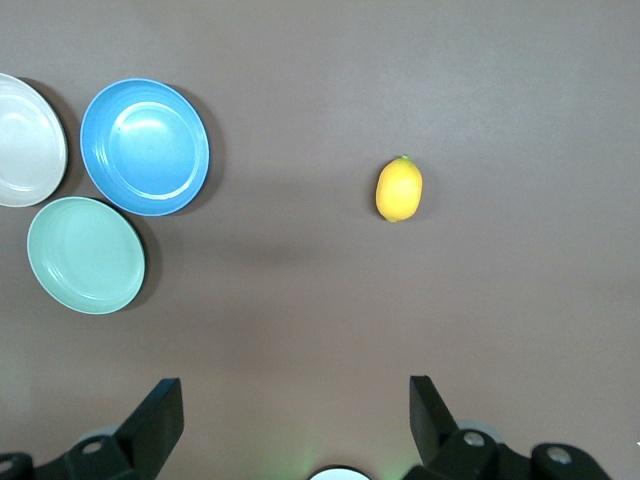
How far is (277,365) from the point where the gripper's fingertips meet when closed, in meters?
0.531

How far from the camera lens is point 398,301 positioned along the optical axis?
0.616 metres

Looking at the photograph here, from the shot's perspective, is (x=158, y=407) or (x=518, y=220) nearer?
(x=158, y=407)

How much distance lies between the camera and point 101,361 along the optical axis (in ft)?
2.314

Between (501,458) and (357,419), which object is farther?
(357,419)

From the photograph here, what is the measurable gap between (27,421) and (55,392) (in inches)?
3.98

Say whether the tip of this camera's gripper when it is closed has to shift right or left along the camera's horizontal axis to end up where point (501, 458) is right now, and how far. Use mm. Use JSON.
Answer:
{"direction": "right", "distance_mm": 57}

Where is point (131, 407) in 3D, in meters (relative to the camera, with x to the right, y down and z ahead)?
(-0.360, 0.313, 0.723)

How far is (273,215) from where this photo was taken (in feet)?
1.980

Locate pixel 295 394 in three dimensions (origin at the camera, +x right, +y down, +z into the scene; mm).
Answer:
(-47, 269, 678)

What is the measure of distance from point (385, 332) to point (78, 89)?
61.3 cm

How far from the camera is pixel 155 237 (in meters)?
0.634

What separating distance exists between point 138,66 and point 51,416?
680mm

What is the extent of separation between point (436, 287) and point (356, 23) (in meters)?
0.401

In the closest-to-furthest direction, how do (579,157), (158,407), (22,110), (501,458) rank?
(501,458) < (158,407) < (579,157) < (22,110)

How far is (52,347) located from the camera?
0.710m

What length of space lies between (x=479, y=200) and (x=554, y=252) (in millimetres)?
138

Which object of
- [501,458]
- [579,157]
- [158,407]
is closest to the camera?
[501,458]

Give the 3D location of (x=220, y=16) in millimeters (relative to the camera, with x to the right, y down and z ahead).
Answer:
(-144, -318, 542)

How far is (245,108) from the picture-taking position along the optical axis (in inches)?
22.39

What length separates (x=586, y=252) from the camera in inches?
22.32

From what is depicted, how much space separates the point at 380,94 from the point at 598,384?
1.873 ft

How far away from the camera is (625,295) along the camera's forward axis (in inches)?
22.66

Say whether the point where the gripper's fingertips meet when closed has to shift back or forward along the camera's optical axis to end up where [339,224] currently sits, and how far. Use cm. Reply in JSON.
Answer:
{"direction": "forward", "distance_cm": 43.3}

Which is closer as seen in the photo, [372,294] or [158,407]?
[158,407]

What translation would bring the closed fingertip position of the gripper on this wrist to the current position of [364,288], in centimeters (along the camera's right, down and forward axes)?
(7.8, 1.5, 45.3)

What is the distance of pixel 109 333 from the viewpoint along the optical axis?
2.259 ft
